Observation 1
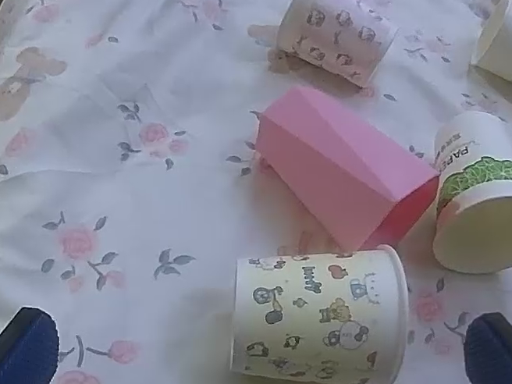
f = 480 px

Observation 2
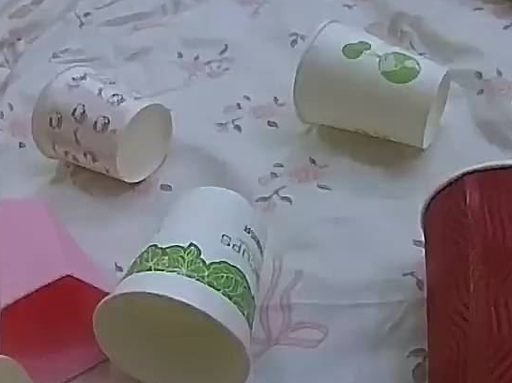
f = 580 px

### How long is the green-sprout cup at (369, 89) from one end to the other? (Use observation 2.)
0.089 m

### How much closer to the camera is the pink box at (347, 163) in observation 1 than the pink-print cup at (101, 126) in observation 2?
0.091 m

